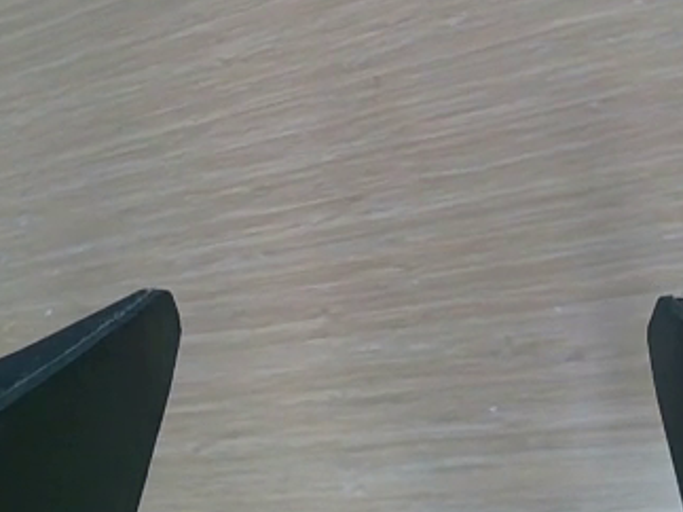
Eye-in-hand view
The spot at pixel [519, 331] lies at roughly 0.41 meters from the camera.
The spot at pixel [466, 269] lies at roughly 0.43 meters from the camera.
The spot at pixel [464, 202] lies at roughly 0.44 meters from the camera.
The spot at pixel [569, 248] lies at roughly 0.40 meters from the camera.
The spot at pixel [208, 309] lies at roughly 0.51 meters from the camera.
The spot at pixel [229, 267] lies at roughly 0.51 meters from the camera.
